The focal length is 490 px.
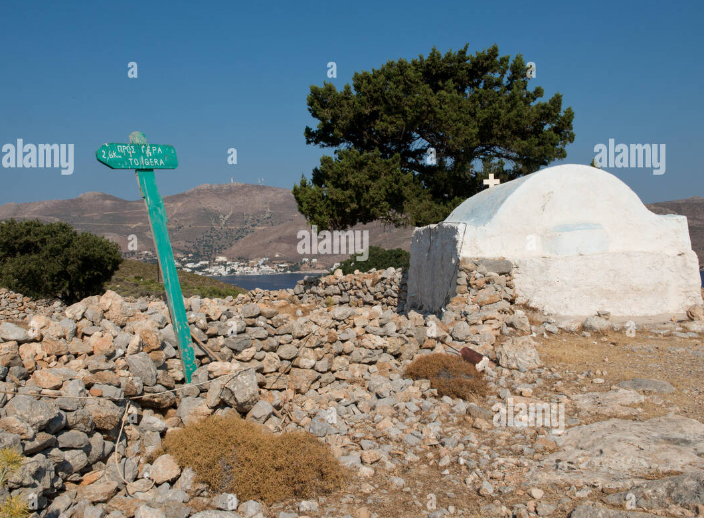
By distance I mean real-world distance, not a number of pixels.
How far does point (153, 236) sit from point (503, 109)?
55.7 feet

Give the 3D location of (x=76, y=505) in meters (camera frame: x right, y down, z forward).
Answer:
(-2.07, 1.85, 3.57)

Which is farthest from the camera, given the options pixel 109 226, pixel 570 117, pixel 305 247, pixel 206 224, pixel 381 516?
pixel 206 224

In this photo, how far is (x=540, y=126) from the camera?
20526 millimetres

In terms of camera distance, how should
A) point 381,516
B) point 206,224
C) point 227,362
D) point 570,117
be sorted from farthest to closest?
point 206,224
point 570,117
point 227,362
point 381,516

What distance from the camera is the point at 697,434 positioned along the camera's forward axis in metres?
4.73

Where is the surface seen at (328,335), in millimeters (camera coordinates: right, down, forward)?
(-351, 1129, 7199)

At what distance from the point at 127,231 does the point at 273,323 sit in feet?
190

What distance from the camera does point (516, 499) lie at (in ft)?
12.7

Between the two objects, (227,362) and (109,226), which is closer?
(227,362)

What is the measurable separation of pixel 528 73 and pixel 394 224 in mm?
8676

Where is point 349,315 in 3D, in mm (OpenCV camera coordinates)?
(-45, 969, 8456)

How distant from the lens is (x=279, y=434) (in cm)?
488

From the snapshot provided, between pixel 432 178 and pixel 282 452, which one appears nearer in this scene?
pixel 282 452

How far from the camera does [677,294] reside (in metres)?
9.47

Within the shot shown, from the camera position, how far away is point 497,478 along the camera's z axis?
4251mm

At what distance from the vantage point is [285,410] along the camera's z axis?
230 inches

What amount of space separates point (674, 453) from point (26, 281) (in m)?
24.7

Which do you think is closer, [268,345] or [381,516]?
[381,516]

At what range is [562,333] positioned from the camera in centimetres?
861

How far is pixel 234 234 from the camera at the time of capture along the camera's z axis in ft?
235

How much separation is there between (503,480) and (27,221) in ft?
89.2

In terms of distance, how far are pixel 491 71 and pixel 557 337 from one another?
16.6 m
